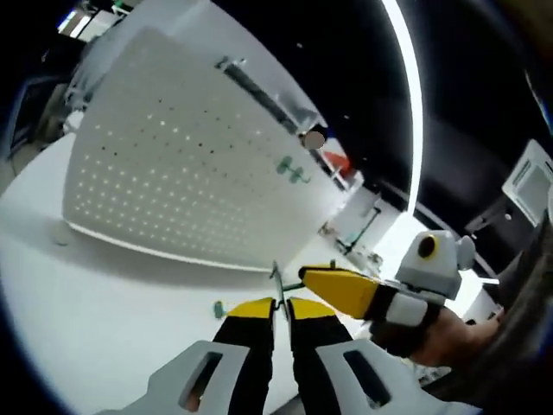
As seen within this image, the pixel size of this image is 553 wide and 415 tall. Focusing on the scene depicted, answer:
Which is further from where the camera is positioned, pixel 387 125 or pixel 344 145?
pixel 344 145

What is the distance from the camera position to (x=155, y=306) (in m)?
0.232

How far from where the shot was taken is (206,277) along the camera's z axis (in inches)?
15.67

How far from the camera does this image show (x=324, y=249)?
1573 millimetres

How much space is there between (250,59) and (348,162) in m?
3.632

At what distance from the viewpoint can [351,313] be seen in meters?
0.094

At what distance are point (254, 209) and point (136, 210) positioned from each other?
0.855ft

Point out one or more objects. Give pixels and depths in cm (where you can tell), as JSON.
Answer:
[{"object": "pegboard", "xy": [181, 173], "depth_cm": 28.3}, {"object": "white table", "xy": [78, 285]}, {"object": "thin metal hook", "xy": [276, 281]}]

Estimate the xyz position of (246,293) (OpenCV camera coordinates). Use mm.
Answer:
(-86, 216, 446)

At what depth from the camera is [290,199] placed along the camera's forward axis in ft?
1.558

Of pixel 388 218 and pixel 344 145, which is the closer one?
pixel 344 145

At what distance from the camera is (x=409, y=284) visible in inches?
5.48

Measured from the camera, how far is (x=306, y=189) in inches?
19.21

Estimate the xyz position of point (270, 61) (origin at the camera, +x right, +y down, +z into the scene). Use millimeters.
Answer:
(-134, -2398, 2225)

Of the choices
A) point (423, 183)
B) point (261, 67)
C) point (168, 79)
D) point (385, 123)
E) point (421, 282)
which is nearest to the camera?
point (421, 282)

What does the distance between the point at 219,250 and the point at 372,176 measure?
5233 mm

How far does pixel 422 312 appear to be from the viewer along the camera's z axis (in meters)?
0.079

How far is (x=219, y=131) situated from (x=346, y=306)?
0.988 feet
